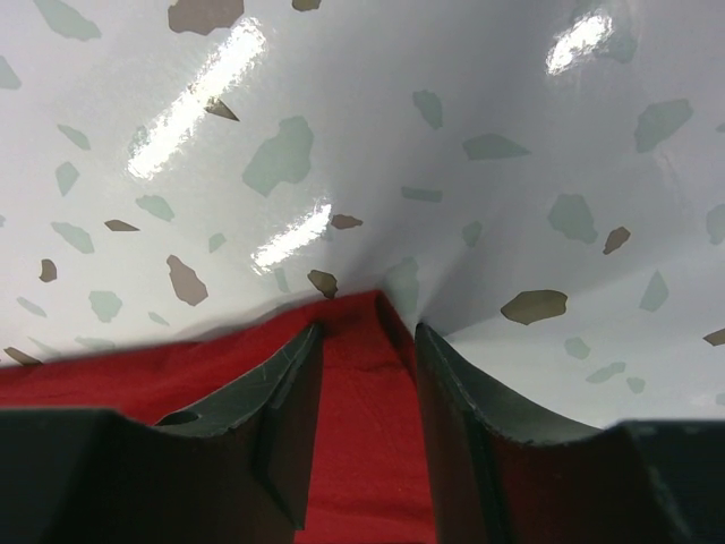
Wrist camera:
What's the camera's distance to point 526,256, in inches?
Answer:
4.8 inches or so.
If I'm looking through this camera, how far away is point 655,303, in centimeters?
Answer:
Roughly 12.6 centimeters.
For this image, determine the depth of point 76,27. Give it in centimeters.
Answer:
Maybe 9.9 centimeters.
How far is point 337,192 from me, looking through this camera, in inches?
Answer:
4.6 inches or so.
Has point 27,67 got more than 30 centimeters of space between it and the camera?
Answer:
no
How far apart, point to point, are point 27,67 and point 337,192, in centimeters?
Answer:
I get 8.1 centimeters.
